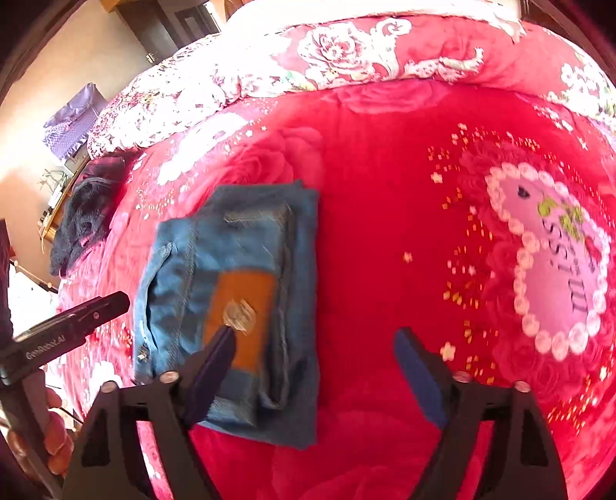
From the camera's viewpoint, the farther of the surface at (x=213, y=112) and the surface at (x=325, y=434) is the surface at (x=213, y=112).
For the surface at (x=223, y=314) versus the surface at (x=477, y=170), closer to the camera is the surface at (x=223, y=314).
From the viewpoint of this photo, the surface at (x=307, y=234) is 20.0 centimeters away.
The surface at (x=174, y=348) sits 16.4 centimeters from the camera.
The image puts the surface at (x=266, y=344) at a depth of 15.6 centimeters.
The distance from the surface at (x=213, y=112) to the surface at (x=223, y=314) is 52.5 centimeters.
